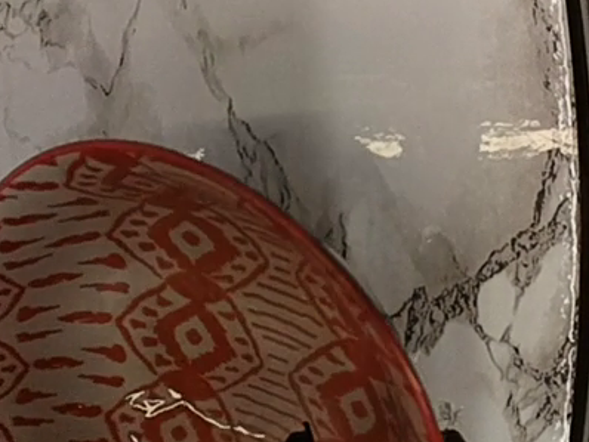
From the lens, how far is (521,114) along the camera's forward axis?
0.106m

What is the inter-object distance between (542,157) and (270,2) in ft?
0.255

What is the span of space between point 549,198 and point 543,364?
0.147 ft

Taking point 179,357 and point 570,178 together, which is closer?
point 570,178

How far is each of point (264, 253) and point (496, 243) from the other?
0.056 meters

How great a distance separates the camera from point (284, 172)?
0.126 m

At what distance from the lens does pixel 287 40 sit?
0.119 m

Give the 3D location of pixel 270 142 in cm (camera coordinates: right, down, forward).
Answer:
(-0.6, -2.0, 12.6)

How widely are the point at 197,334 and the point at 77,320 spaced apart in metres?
0.034

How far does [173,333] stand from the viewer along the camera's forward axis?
0.432 feet

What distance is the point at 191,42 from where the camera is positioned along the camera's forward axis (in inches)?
4.98

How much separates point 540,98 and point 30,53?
15.3 centimetres

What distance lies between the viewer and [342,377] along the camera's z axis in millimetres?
111

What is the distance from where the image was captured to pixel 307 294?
0.371 feet

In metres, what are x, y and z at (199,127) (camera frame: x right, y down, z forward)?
(-0.026, -0.024, 0.131)

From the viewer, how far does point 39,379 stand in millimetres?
125

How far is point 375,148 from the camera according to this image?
0.388 ft

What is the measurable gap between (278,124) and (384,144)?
2.7cm

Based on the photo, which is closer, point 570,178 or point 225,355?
point 570,178

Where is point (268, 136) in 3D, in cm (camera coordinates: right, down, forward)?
(-0.7, -2.1, 12.5)

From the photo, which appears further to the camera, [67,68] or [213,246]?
[67,68]
